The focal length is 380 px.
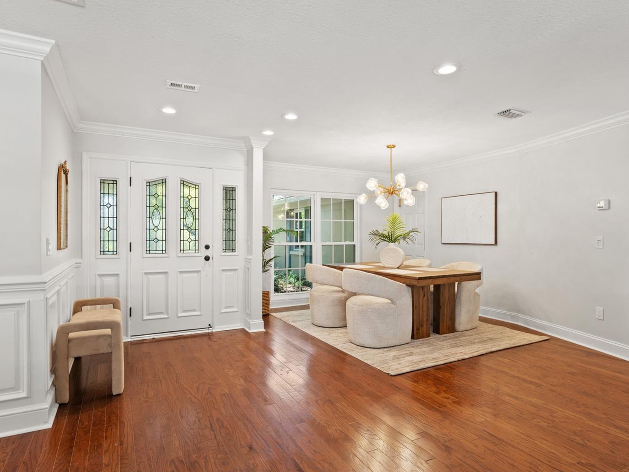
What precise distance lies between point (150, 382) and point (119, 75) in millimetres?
2480

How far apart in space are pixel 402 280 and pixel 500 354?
124 centimetres

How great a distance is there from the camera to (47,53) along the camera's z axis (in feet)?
8.02

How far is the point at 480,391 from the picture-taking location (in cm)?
301

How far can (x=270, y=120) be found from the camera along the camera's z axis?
403 centimetres

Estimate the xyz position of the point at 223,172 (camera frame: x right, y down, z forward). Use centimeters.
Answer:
(-119, -83, 490)

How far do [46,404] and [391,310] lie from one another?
3.08 meters

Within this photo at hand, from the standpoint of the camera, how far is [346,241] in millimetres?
7107

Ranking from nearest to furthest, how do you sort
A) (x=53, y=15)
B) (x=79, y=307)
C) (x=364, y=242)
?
(x=53, y=15)
(x=79, y=307)
(x=364, y=242)

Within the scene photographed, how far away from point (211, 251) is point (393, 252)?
242 centimetres

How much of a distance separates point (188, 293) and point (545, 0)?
4333mm

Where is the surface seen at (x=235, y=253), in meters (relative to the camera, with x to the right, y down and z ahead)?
(-1.05, 0.23, 5.00)

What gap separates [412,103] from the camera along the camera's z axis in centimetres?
350

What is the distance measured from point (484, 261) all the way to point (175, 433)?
492 cm

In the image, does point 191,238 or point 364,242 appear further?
point 364,242

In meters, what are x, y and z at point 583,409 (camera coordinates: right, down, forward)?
(1.91, 1.24, 2.68)

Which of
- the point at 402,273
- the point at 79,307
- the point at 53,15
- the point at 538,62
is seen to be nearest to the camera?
the point at 53,15

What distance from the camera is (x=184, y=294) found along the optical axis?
4654 millimetres

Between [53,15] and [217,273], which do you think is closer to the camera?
[53,15]

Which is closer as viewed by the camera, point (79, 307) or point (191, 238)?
point (79, 307)

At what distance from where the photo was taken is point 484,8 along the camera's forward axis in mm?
2061

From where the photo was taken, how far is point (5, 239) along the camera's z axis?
236 cm

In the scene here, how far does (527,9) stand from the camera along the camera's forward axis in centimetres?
207
